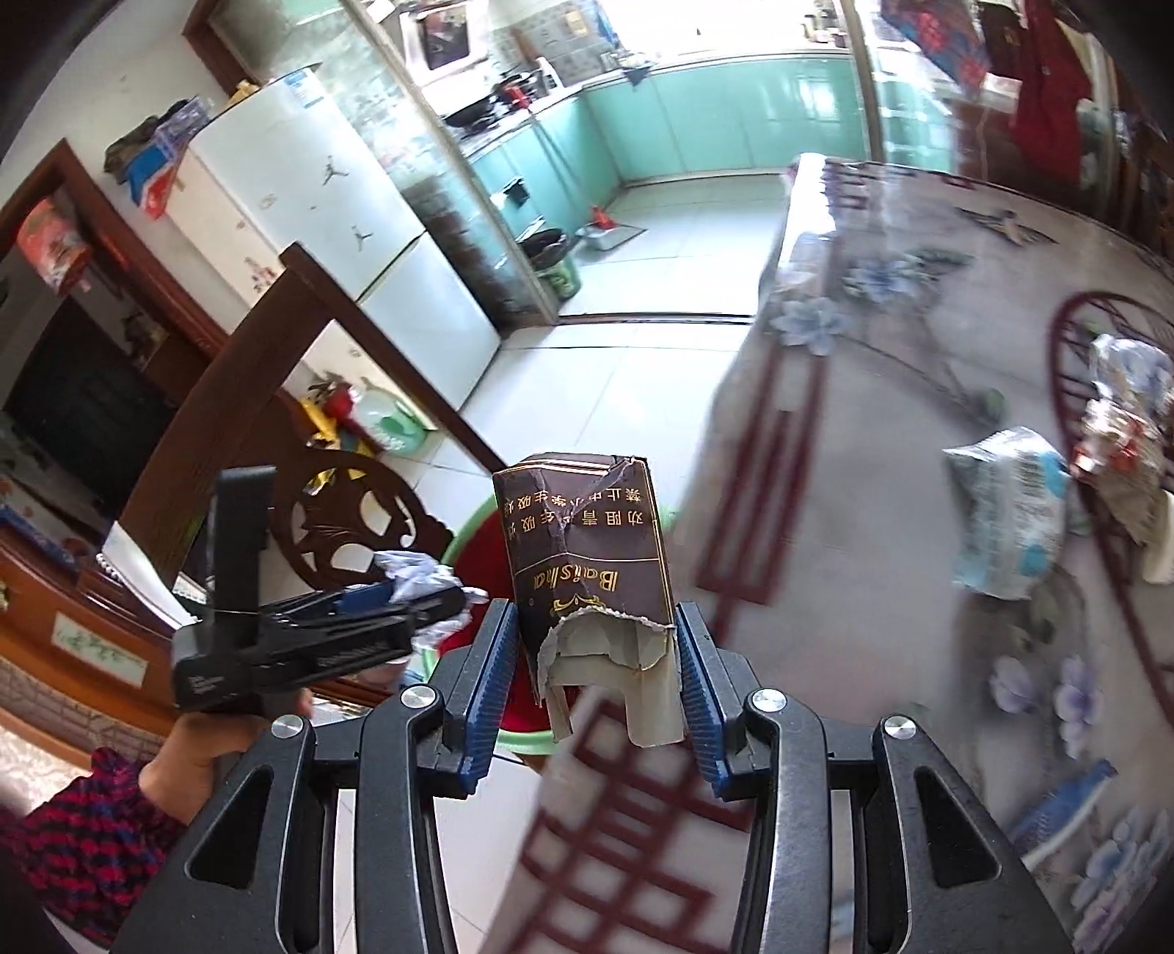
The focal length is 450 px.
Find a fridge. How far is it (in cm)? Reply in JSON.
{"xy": [279, 170], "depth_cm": 82.5}
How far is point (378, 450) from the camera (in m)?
1.732
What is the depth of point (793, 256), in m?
0.336
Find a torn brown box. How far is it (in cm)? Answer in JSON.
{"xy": [593, 594], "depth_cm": 11.1}
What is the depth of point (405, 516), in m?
0.502
